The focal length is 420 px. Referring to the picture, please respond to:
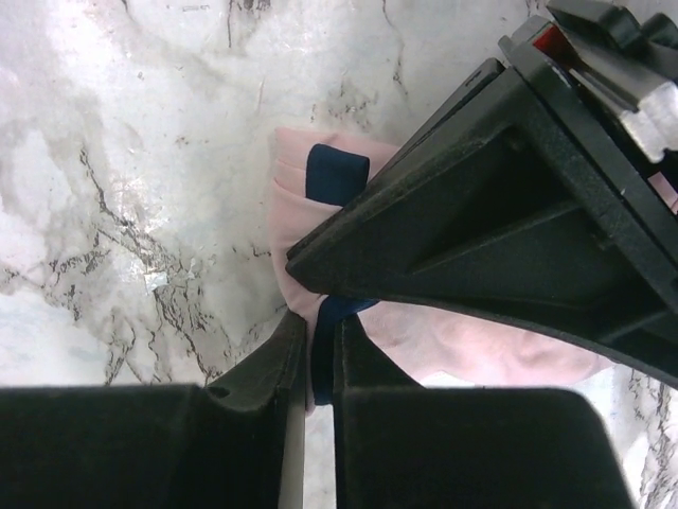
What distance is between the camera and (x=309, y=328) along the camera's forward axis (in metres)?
0.12

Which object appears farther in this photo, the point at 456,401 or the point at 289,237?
the point at 289,237

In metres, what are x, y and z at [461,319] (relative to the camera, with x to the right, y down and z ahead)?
(0.045, 0.024, 0.158)

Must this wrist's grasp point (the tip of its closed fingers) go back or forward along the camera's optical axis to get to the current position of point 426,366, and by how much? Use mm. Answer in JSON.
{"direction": "forward", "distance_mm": 19}

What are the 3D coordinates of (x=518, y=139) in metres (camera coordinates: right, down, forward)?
(0.034, -0.022, 0.079)

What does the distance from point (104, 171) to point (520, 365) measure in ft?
0.56

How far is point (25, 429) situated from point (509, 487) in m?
0.04

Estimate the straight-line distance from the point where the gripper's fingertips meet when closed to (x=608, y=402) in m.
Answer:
0.17

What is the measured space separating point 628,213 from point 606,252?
1.8 centimetres

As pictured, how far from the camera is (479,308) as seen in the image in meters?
0.11

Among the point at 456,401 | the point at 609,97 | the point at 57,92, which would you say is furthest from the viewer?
the point at 57,92

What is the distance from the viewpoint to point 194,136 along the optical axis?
12.5 cm

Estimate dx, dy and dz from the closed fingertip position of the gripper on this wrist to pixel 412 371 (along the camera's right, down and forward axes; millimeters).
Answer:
(35, 27, 19)

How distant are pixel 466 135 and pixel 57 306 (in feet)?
0.44

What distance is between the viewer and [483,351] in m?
0.17

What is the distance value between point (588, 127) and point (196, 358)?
13.7 centimetres

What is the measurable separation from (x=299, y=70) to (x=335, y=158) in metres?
0.03

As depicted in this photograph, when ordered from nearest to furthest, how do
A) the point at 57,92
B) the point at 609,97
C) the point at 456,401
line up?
1. the point at 456,401
2. the point at 609,97
3. the point at 57,92

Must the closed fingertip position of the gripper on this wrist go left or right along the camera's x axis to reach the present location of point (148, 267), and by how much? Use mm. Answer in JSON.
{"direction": "left", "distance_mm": 57}

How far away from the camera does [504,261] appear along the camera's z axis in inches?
4.06

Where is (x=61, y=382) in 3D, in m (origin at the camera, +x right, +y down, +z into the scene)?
(-0.096, 0.043, 0.142)

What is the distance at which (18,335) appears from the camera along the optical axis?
0.436 feet

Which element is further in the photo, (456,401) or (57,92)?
(57,92)

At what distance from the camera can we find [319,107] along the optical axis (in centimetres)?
13.0

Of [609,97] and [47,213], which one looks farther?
[47,213]

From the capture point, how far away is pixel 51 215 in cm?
12.3

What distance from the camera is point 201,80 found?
120 millimetres
